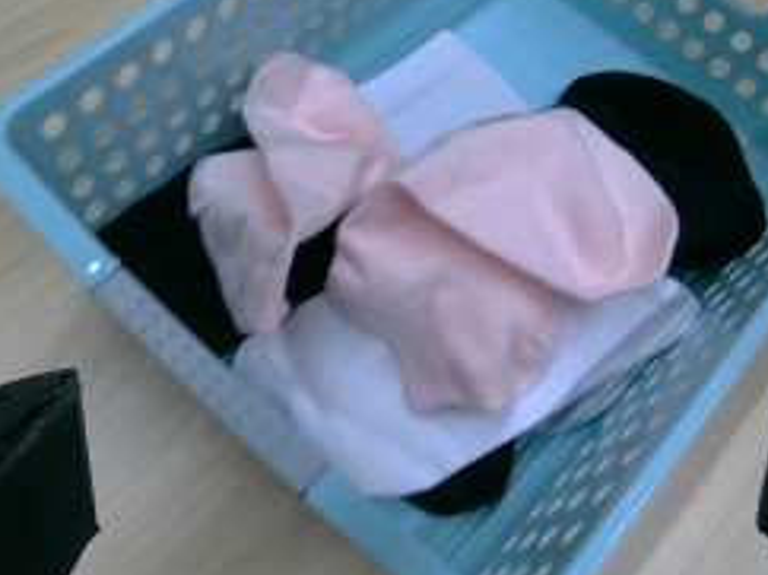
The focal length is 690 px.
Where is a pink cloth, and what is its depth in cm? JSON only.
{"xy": [518, 223], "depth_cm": 23.2}
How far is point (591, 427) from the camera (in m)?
0.265
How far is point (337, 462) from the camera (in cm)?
25.3
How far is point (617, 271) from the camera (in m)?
0.242
